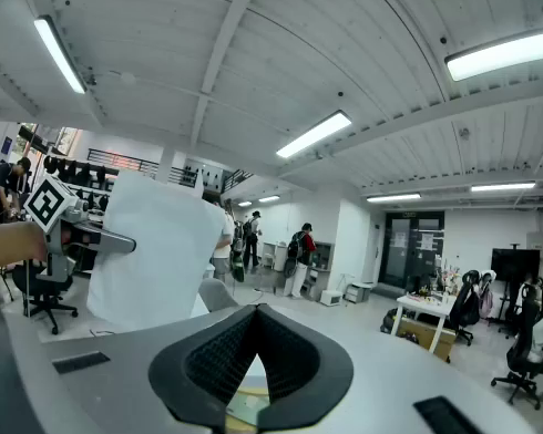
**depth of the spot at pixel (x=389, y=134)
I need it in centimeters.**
About 173.7 cm

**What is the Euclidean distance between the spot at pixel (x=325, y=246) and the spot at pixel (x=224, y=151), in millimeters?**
About 3045 mm

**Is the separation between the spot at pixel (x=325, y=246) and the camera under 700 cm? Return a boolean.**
True

